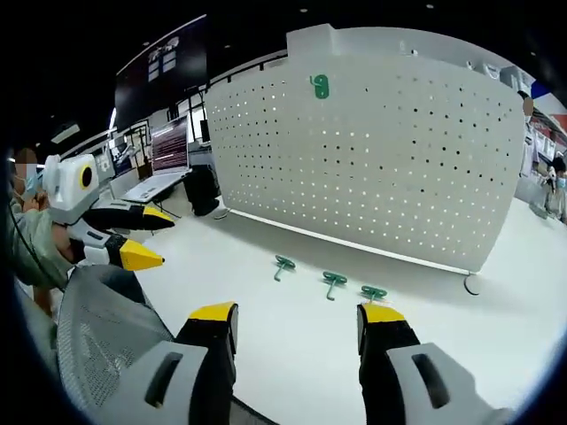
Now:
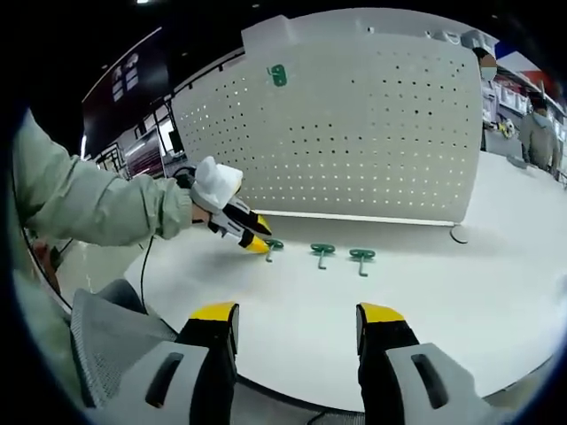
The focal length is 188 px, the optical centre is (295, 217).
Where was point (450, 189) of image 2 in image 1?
[474, 238]
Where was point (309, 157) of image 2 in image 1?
[338, 179]
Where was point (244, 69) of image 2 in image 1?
[286, 73]
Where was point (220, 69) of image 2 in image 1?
[260, 68]
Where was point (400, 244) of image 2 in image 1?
[413, 287]
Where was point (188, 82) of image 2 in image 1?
[226, 75]
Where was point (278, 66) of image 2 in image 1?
[322, 77]
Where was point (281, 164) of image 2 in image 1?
[308, 181]
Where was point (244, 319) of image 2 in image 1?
[240, 334]
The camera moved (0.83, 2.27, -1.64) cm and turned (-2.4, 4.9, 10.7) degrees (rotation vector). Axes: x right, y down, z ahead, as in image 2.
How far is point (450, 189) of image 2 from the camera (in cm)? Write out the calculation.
In image 1: (474, 238)
Lens distortion: too large to triangulate
Estimated depth: about 26.7 cm
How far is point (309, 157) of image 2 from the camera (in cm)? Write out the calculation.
In image 1: (338, 179)
Lens distortion: small
With the camera's turn undone = (338, 179) rotated by (2.4, -4.9, -10.7) degrees = (313, 166)
Parallax in y = 166 - 157 = 9 px, too small to triangulate
Estimated depth: about 34.8 cm
